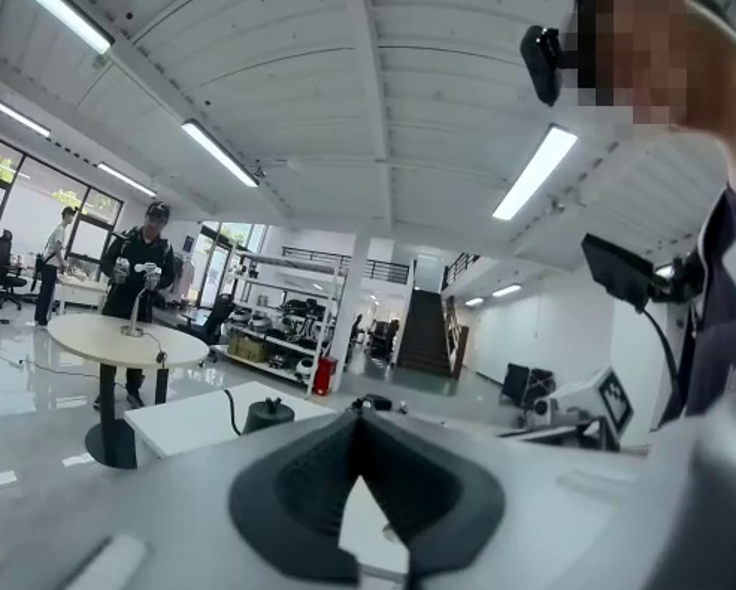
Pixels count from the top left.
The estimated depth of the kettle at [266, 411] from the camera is 42 centimeters.
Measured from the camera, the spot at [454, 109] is 142 centimeters away.
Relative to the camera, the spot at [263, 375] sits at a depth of 305 centimeters.
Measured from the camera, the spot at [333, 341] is 337 centimeters away.
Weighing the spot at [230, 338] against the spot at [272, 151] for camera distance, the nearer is the spot at [272, 151].
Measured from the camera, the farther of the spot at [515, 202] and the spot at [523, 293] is the spot at [523, 293].
